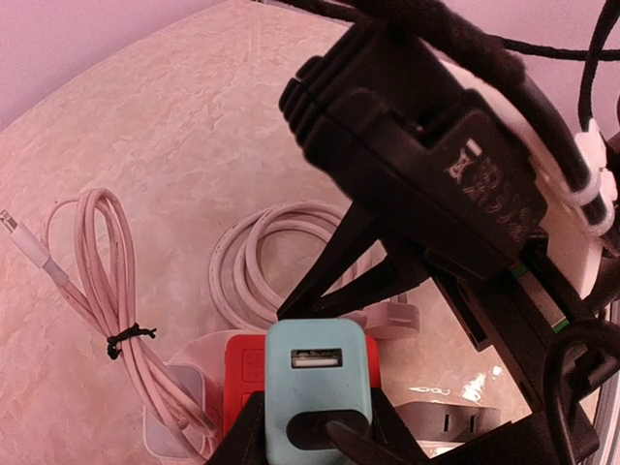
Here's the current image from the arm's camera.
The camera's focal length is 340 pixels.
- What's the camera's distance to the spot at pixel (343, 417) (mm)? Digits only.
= 71
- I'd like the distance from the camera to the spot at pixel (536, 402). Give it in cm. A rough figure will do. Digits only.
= 7
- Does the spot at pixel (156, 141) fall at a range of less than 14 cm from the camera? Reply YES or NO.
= NO
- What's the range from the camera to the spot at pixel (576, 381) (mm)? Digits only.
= 66
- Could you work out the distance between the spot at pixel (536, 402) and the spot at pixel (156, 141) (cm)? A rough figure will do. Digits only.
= 34
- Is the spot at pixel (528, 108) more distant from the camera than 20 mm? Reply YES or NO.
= YES
